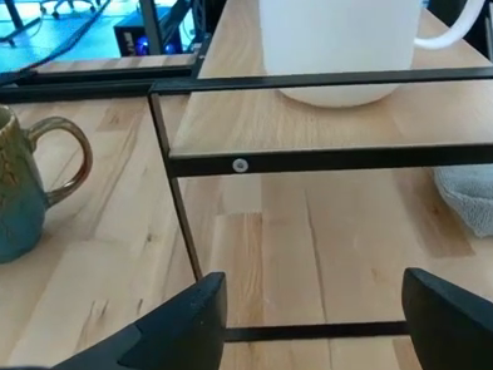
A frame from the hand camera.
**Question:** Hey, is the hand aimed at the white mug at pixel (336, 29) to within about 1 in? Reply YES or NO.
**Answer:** NO

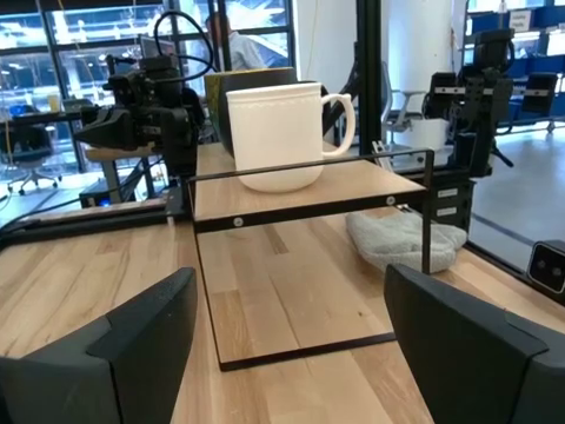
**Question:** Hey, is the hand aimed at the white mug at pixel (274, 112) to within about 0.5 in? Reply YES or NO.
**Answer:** NO

